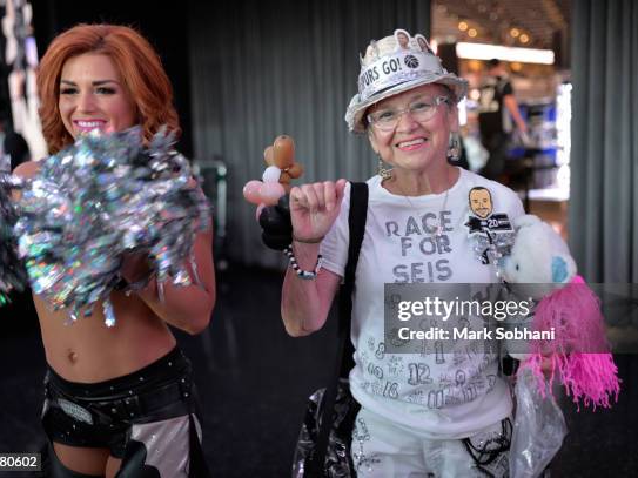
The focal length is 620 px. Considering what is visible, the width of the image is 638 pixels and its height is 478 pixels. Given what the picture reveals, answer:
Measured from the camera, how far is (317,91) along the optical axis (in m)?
5.82

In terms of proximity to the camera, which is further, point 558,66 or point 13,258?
point 558,66

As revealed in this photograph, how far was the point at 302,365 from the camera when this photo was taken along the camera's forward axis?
3738mm

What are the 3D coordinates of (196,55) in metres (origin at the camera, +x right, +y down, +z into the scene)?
(-1.39, -2.09, 7.06)

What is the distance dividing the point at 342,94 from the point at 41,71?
4.47m

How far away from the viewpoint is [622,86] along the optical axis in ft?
12.5

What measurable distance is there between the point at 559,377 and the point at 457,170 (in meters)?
0.45

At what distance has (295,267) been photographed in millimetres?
1112

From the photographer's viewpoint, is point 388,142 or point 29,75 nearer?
point 388,142

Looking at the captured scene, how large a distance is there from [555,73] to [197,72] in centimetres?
387

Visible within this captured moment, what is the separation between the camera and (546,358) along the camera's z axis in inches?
43.8

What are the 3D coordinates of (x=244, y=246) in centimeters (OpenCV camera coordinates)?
(-83, 8, 696)

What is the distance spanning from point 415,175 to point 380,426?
49cm

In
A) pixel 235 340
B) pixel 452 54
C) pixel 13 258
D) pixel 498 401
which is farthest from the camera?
pixel 452 54

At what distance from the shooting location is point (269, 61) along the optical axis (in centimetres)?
626

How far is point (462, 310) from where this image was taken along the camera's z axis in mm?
1149

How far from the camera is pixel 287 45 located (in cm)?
602

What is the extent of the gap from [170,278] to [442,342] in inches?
20.0

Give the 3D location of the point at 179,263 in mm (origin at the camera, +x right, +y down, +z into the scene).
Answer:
(-213, 38, 944)

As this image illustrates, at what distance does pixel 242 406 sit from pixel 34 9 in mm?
4797

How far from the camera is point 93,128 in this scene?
1.20 metres

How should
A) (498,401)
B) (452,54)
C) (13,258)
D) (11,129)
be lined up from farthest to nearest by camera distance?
(11,129) → (452,54) → (498,401) → (13,258)

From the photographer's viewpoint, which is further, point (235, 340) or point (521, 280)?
point (235, 340)
